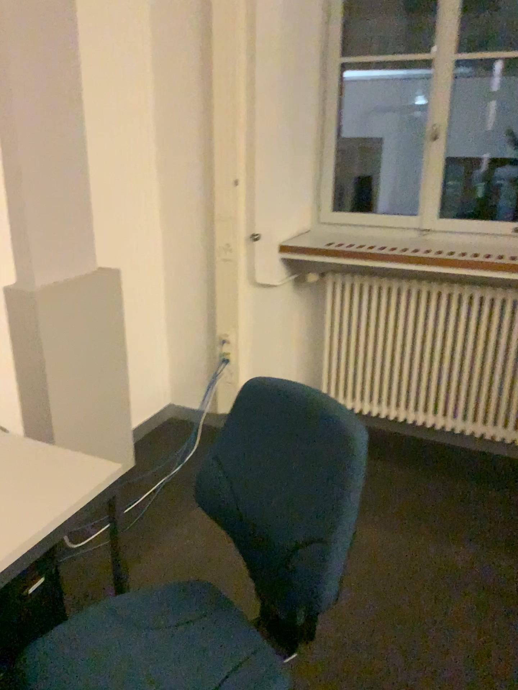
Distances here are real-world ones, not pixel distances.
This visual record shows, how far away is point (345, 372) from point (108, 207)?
143 cm

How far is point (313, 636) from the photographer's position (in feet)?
3.76

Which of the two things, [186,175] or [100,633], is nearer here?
[100,633]

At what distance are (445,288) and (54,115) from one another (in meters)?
1.82

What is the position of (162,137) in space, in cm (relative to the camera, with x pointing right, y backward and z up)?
(-45, -269, 94)

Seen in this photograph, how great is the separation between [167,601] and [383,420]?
197 centimetres

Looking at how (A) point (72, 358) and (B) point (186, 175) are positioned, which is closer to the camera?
(A) point (72, 358)

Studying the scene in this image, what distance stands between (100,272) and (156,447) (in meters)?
0.97

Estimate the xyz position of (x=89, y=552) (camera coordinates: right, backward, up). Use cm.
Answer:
(-64, -218, -82)

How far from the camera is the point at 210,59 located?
252 centimetres

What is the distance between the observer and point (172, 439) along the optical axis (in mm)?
2930

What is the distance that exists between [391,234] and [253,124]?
857 millimetres

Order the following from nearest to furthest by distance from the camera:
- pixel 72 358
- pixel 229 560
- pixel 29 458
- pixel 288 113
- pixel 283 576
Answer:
pixel 283 576 → pixel 29 458 → pixel 229 560 → pixel 72 358 → pixel 288 113

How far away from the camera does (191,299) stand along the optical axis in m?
2.95

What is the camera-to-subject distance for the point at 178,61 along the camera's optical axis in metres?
2.60

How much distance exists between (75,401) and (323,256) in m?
1.31

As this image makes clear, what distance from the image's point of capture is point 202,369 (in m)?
3.09

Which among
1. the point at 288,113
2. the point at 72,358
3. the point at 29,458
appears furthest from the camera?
the point at 288,113

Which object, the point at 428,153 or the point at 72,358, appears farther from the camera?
the point at 428,153

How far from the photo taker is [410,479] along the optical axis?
8.66ft

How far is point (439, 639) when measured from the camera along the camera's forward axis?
1797 millimetres

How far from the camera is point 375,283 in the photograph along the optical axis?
2828 millimetres

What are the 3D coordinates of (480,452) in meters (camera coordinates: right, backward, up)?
(1.10, -2.83, -0.57)
